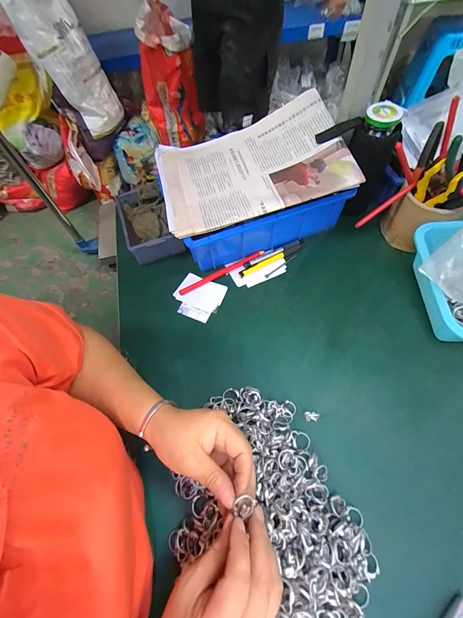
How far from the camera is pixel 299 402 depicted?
36.9 centimetres

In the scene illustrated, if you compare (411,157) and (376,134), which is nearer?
(376,134)

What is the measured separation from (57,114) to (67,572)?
90.31 inches

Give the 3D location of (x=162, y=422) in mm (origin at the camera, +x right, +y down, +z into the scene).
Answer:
(-69, 113, 272)

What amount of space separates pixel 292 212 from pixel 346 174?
0.09 m

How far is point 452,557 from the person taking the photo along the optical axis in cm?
29.1

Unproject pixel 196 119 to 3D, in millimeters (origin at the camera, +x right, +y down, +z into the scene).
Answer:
(-181, -972, 1397)

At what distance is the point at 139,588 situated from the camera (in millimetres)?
248

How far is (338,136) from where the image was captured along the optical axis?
407mm

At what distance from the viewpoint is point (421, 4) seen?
109.8cm

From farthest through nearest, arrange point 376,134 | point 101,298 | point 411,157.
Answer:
point 101,298 > point 411,157 > point 376,134

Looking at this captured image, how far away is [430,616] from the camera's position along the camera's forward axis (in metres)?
0.27

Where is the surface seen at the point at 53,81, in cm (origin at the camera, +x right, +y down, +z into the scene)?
(-104.9, -133.7, 160.0)

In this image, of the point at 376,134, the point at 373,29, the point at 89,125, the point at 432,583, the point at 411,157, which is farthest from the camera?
the point at 89,125

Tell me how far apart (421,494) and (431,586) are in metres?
0.08

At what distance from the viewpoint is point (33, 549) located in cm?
18.4

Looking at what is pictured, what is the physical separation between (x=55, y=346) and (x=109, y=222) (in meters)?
1.45

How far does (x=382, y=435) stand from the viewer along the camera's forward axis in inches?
13.50

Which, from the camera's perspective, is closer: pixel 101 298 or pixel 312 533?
pixel 312 533

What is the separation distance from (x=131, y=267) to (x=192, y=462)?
14.33 inches

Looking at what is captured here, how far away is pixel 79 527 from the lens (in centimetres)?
21.5

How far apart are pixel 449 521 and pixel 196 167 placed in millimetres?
595

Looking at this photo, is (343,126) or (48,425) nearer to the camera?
(48,425)
